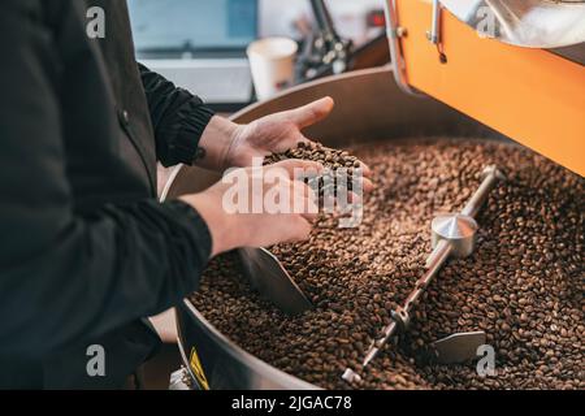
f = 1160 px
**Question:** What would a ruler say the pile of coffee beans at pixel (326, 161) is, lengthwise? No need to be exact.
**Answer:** 4in

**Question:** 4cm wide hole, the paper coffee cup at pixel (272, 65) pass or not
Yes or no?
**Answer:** no

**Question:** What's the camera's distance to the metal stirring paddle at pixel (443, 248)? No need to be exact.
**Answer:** 59in

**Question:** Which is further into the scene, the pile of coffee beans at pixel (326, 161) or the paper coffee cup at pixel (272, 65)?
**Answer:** the paper coffee cup

